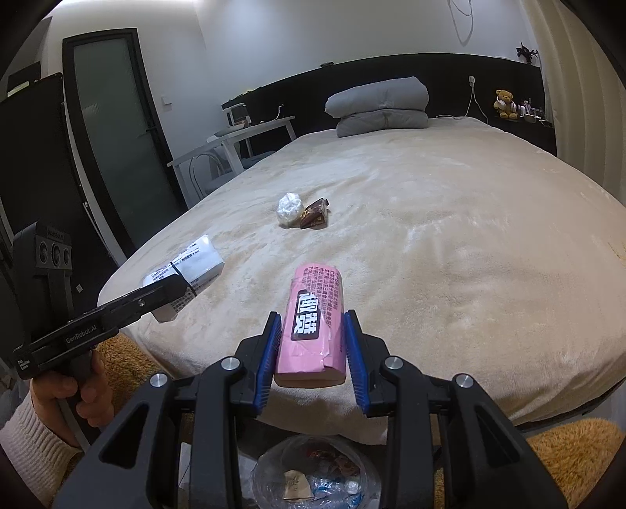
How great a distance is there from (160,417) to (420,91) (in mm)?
1659

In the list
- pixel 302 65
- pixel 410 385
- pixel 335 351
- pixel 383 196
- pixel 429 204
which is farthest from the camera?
pixel 302 65

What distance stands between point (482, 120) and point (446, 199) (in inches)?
68.90

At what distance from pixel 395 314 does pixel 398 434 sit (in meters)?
0.202

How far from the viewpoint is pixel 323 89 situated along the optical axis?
161.7 cm

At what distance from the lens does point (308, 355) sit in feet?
0.298

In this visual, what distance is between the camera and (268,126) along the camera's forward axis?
1512 mm

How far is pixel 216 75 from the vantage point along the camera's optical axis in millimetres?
1747

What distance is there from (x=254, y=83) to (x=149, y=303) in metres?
2.359

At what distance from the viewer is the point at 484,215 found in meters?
0.307

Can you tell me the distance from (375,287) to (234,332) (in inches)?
7.27

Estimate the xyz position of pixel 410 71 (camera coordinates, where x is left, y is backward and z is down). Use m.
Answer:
(-0.765, -1.298, -1.447)

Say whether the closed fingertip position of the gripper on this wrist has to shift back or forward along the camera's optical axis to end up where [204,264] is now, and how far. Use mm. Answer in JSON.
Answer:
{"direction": "forward", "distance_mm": 47}

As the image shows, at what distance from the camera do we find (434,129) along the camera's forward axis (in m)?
1.040

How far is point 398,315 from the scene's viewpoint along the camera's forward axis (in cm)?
23.5

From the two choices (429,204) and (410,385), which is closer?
(410,385)

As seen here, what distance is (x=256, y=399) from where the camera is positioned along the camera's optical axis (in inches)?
2.50

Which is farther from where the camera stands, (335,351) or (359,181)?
(359,181)

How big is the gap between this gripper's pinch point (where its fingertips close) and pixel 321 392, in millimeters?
132

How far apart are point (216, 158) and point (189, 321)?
1.754 metres

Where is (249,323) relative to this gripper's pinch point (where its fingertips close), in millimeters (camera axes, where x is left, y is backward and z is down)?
(79, -163, 45)

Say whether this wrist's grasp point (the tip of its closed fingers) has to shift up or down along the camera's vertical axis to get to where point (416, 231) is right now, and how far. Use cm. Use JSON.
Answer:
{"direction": "up", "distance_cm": 7.8}

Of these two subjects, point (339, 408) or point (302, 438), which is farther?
point (302, 438)

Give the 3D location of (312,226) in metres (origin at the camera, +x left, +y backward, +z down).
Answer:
(-0.002, -0.428, -0.059)

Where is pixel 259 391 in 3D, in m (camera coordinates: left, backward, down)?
(0.016, -0.067, 0.042)

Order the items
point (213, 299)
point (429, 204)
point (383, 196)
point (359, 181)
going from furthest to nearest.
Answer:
1. point (359, 181)
2. point (383, 196)
3. point (429, 204)
4. point (213, 299)

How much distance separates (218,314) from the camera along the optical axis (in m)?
0.317
